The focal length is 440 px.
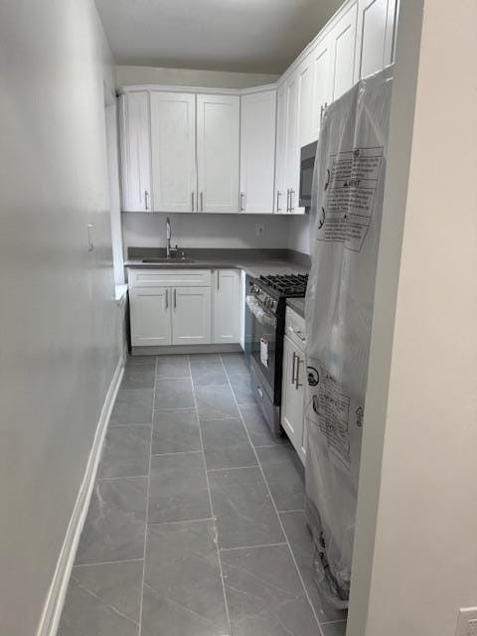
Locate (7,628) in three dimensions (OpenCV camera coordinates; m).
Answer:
(-0.56, 0.75, 1.08)

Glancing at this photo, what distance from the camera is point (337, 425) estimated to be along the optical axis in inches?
59.1

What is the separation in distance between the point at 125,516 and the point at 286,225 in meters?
3.45

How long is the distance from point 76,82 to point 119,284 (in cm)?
217

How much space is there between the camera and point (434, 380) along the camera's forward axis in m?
0.98

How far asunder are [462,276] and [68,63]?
1.96 m

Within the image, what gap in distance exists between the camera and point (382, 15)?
204cm

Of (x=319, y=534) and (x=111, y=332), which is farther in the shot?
(x=111, y=332)

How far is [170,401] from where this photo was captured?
10.7ft

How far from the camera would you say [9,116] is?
1197mm

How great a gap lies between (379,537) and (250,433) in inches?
69.8

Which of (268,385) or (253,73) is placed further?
(253,73)

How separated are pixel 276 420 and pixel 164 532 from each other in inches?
39.2

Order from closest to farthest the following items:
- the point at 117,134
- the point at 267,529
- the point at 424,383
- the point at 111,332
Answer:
the point at 424,383, the point at 267,529, the point at 111,332, the point at 117,134

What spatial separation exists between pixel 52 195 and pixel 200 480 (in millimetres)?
1539

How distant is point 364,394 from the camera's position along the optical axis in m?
1.32

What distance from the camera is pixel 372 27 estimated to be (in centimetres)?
213

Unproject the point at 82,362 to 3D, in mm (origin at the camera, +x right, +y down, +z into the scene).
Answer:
(-745, 212, 2131)

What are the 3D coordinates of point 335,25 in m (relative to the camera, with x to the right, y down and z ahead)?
(0.56, -1.68, 2.56)

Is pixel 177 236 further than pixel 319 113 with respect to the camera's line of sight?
Yes

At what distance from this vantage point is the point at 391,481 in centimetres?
103

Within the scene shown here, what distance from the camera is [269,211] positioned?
423 cm

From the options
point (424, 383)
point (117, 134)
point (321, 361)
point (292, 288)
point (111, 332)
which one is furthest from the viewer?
point (117, 134)
